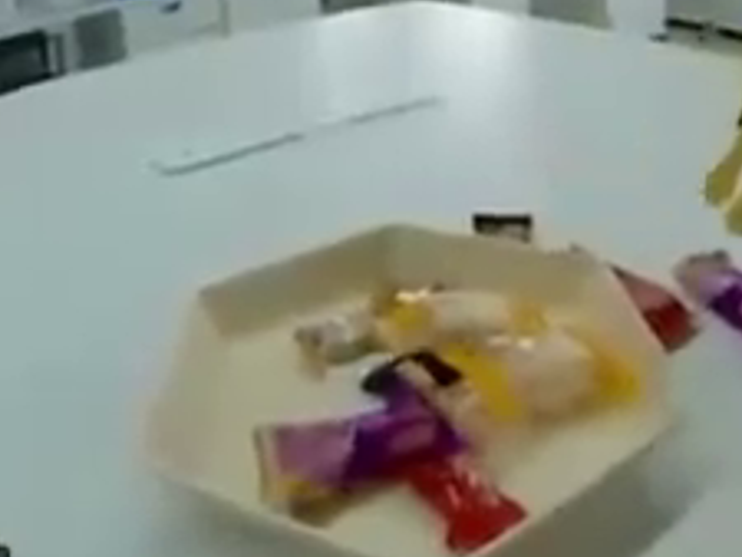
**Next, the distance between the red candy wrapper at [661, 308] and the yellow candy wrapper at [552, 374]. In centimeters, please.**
9.5 cm

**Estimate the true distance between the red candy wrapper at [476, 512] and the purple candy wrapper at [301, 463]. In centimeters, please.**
6.3 cm

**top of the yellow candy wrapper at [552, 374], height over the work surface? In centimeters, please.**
3.0 cm

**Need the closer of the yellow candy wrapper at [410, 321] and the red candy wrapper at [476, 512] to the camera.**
the red candy wrapper

